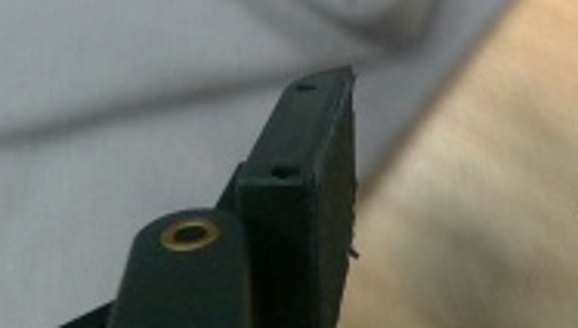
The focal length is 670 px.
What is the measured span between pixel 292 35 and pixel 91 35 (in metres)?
0.05

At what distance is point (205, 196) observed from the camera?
0.13 metres

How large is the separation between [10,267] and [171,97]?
44mm

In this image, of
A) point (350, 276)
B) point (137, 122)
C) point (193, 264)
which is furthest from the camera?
point (137, 122)

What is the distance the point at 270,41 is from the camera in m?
0.15

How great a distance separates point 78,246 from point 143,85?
36 mm

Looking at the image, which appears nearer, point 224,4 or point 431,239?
point 431,239

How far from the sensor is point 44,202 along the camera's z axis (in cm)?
14.5

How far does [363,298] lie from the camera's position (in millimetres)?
126

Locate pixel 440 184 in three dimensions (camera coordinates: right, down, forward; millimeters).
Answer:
(30, 4, 133)

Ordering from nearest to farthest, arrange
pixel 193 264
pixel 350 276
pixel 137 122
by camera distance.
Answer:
pixel 193 264 → pixel 350 276 → pixel 137 122

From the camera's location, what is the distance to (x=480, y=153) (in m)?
0.13

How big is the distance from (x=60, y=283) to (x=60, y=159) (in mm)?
26

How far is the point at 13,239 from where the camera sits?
14.3 cm

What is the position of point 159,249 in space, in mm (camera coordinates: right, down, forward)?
(-12, 8, 68)

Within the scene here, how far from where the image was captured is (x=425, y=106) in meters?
0.14

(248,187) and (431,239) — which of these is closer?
(248,187)

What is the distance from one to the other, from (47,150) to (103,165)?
0.01 meters

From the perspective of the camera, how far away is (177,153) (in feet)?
0.47

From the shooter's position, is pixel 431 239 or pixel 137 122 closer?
pixel 431 239

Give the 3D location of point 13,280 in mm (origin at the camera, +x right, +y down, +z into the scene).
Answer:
(-50, 21, 139)

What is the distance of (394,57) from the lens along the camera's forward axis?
14.6 cm
